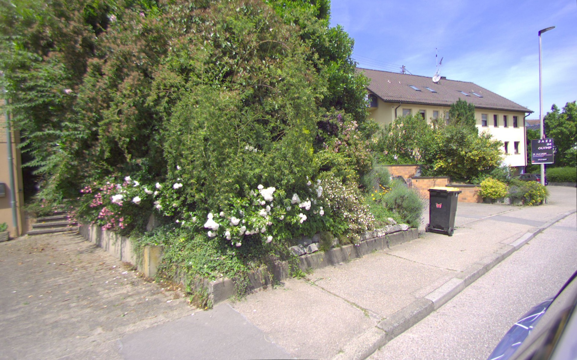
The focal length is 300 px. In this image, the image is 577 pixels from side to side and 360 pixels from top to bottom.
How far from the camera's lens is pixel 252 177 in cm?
395

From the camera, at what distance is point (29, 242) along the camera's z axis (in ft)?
23.7

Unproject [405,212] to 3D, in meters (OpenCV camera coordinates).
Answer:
(2.62, 0.75, 6.48)

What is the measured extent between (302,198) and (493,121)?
34191 millimetres

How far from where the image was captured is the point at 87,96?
388cm

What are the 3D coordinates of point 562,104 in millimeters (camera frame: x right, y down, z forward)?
(29765, -7423, 31918)

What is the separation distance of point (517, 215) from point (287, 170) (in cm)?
1030

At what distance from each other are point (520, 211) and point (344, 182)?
964 centimetres

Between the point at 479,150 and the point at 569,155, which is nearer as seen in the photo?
the point at 479,150

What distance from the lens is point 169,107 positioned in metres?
3.78

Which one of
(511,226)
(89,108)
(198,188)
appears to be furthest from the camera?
(511,226)

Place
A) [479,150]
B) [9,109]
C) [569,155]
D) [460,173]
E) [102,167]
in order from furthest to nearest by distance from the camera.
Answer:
[569,155], [460,173], [479,150], [9,109], [102,167]

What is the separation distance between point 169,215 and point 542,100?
18649mm

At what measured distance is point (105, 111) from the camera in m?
4.12

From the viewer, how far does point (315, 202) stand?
4963 mm

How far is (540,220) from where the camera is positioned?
368 inches

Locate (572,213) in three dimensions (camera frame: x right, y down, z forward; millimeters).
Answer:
(11022, 1375, 11447)

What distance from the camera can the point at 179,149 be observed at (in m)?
3.65

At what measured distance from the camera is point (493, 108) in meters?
30.7

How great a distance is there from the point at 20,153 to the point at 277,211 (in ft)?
28.5

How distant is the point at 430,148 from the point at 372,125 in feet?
19.3

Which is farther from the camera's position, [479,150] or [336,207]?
[479,150]
